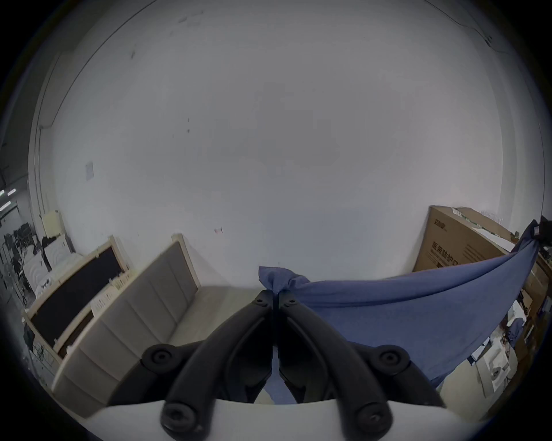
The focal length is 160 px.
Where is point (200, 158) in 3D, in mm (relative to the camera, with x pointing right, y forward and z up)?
(-375, 716, 314)

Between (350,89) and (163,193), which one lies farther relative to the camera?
(163,193)

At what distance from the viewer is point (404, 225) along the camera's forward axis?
2.443ft

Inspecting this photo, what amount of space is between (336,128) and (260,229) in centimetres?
61.2

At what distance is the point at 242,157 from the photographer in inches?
27.78

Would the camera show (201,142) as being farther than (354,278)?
No

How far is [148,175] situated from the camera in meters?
0.754

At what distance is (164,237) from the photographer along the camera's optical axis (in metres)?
0.896

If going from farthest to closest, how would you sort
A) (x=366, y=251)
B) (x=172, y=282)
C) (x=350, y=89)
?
(x=366, y=251) > (x=172, y=282) > (x=350, y=89)

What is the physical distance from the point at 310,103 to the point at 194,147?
1.928 ft

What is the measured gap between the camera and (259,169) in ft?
2.362

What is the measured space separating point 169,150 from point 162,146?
5.8 cm

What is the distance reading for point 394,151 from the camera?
612 mm

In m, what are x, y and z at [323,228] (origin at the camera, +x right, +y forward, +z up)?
(0.235, 0.796, -0.034)

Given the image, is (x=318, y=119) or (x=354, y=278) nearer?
(x=318, y=119)

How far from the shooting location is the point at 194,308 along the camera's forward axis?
0.795m

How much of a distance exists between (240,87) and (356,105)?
1.756ft

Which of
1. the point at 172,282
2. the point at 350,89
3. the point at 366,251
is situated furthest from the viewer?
the point at 366,251

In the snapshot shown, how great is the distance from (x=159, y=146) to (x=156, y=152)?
1.57 inches

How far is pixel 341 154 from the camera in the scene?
0.658 metres

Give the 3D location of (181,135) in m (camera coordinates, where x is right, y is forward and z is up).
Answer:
(-0.484, 0.673, 0.440)

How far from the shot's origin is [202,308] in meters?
0.793

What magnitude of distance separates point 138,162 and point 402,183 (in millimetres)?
1513
